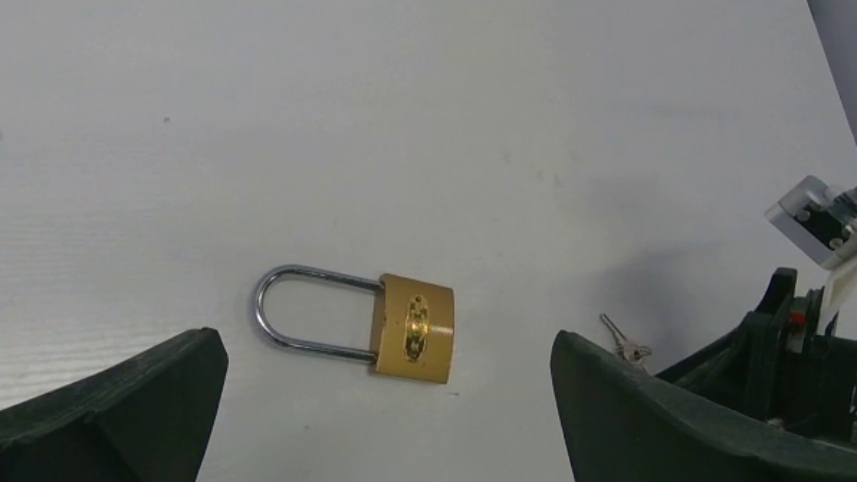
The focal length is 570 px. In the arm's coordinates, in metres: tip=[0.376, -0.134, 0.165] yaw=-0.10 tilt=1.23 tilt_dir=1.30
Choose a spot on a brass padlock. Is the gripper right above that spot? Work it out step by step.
Brass padlock: at (414, 311)
Where the gripper would land: (260, 389)
Error right in the image ≈ 0.078 m
Error up in the image ≈ 0.046 m
Image right, in the arm's axes = (cos(yaw), sin(yaw)) = (cos(-0.10), sin(-0.10)) = (0.995, -0.100)
Image up, in the arm's axes = (-sin(yaw), cos(yaw)) = (0.100, 0.995)
Move = error right × image right + error up × image up = 0.078 × (0.995, -0.100) + 0.046 × (0.100, 0.995) = (0.082, 0.038) m
New position = tip + move = (0.376, -0.134) + (0.082, 0.038) = (0.458, -0.096) m
Length of the move = √(0.082² + 0.038²) = 0.090 m
Lined up (within 0.02 m)? 0.090 ≥ 0.02, so no
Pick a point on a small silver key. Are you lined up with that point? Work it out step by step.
Small silver key: at (629, 347)
Where the gripper would land: (260, 389)
Error right in the image ≈ 0.258 m
Error up in the image ≈ 0.044 m
Image right, in the arm's axes = (cos(yaw), sin(yaw)) = (cos(-0.10), sin(-0.10)) = (0.995, -0.100)
Image up, in the arm's axes = (-sin(yaw), cos(yaw)) = (0.100, 0.995)
Move = error right × image right + error up × image up = 0.258 × (0.995, -0.100) + 0.044 × (0.100, 0.995) = (0.261, 0.018) m
New position = tip + move = (0.376, -0.134) + (0.261, 0.018) = (0.637, -0.116) m
Length of the move = √(0.261² + 0.018²) = 0.262 m
Lined up (within 0.02 m)? 0.262 ≥ 0.02, so no
